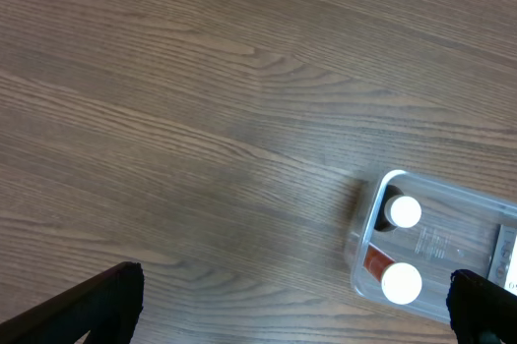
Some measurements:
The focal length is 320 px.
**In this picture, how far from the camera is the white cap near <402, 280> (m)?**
Looks like 0.266 meters.

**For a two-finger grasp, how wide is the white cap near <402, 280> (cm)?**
Somewhere near 3.4 centimeters.

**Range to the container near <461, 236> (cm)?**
About 41.6 centimeters.

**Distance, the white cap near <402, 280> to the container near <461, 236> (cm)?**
Straight line: 19.8 centimeters.

